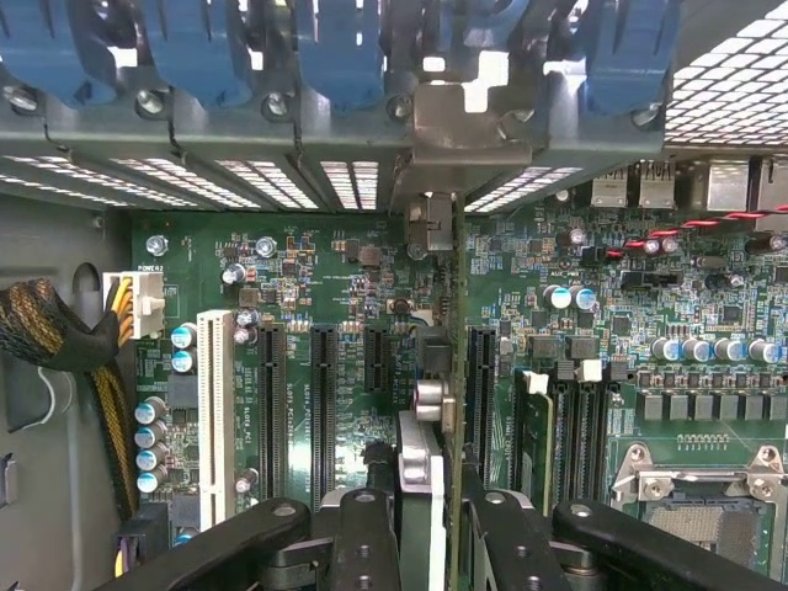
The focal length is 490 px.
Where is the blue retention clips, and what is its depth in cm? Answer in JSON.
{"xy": [339, 49], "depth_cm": 6.6}
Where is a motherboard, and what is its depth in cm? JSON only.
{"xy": [319, 297], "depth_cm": 18.9}
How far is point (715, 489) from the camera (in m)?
0.200
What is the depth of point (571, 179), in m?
0.108
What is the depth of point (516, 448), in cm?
19.2
